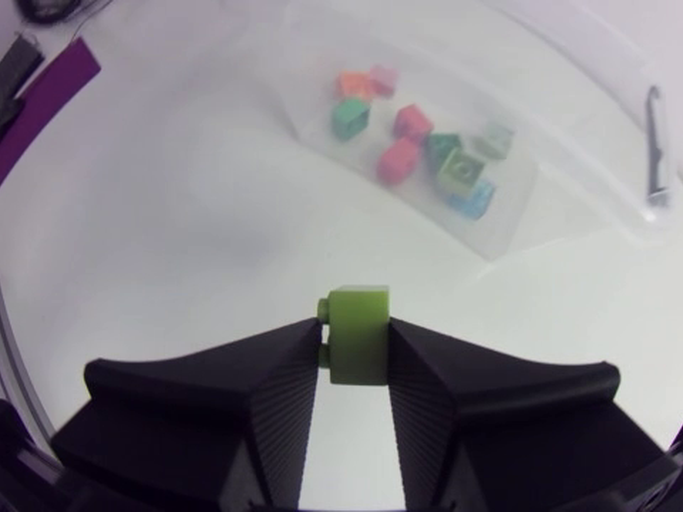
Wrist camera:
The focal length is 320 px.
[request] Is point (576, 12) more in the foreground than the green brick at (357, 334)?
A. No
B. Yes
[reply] A
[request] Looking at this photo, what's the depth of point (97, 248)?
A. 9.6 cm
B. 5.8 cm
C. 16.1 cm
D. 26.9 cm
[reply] D
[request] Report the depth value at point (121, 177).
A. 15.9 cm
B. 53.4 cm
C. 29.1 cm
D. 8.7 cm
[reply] C
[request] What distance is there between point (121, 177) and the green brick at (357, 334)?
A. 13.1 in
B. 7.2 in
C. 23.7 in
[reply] A
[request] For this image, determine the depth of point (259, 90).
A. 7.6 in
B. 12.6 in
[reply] B
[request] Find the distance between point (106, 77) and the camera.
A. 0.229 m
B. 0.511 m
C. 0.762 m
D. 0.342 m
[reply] D
